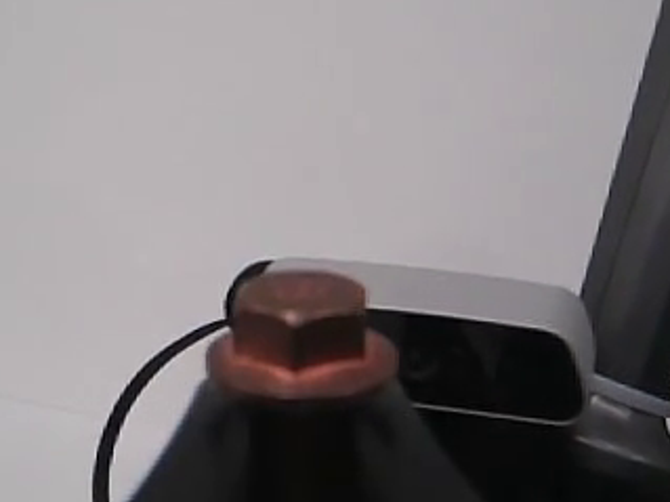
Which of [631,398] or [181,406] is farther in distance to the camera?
[181,406]

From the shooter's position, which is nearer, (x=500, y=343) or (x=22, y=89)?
(x=500, y=343)

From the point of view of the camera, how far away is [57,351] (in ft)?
2.710

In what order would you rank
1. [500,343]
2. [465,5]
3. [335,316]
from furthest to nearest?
1. [465,5]
2. [500,343]
3. [335,316]

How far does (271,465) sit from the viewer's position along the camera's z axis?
103 millimetres

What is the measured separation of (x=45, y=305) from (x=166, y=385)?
0.116 metres

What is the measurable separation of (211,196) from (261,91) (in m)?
0.090

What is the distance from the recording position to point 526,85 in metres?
0.749

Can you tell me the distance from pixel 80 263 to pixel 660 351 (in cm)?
56.2

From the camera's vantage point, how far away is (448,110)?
75.9 centimetres

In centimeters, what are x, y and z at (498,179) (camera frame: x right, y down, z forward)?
(12.0, -5.3, 76.2)

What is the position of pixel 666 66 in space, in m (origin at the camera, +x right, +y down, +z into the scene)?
(0.114, -0.064, 0.359)

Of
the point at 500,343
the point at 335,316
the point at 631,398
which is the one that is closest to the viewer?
the point at 335,316

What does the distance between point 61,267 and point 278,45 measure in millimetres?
246

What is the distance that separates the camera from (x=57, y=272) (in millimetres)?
817

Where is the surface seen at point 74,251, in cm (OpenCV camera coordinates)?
(-20.6, 0.0, 81.3)

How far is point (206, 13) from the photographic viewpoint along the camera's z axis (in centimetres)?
77.1

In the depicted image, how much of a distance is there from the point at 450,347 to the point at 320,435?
0.476 ft

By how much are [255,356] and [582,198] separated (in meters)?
0.680

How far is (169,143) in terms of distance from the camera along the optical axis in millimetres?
790

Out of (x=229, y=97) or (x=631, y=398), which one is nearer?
(x=631, y=398)

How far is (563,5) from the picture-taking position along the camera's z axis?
736 millimetres

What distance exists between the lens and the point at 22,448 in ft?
2.421
